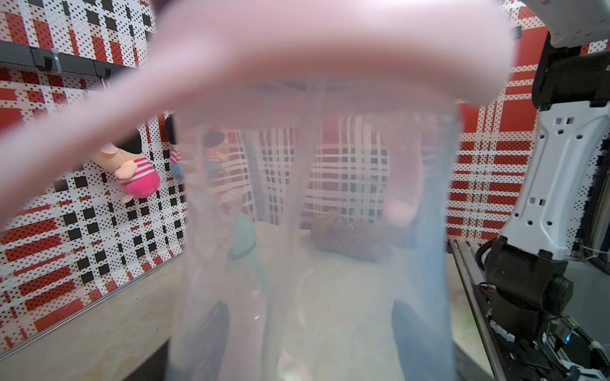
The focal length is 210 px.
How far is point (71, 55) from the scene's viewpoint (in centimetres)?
39.8

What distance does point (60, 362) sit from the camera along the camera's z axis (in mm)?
345

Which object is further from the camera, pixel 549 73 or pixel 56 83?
pixel 56 83

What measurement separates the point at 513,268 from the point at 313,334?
0.992ft

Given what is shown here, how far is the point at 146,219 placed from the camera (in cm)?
59.5

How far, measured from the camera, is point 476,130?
565 millimetres

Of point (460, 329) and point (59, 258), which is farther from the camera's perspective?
point (59, 258)

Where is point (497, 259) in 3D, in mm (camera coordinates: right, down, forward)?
(284, 101, 321)

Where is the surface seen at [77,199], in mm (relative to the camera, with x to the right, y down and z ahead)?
(-499, 22, 462)

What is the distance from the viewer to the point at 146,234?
0.602 metres

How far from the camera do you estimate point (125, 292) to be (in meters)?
0.490

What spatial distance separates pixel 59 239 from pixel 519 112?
3.540 feet

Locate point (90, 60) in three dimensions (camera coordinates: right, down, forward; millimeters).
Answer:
(-431, -237, 422)

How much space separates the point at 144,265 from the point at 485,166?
38.37 inches

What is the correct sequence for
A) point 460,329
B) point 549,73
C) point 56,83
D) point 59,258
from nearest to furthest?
1. point 549,73
2. point 460,329
3. point 56,83
4. point 59,258

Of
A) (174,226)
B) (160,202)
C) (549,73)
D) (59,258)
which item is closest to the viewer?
(549,73)

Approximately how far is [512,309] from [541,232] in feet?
0.409

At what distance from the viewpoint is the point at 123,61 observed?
1.635 ft

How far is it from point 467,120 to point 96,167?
0.914 meters

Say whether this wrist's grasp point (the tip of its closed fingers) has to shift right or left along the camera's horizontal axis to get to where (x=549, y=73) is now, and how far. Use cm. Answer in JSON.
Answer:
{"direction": "right", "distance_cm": 32.5}

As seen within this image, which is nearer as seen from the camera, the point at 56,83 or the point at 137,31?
the point at 56,83

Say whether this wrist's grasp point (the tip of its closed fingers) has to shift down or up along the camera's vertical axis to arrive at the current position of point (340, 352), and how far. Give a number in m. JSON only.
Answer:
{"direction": "down", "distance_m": 0.180}

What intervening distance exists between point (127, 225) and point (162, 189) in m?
0.120

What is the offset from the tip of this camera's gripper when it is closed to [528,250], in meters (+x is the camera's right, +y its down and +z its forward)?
(0.307, 0.031, 0.202)

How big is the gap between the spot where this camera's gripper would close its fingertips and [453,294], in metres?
0.491

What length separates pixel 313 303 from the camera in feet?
0.755

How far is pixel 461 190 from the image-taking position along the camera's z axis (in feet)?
1.996
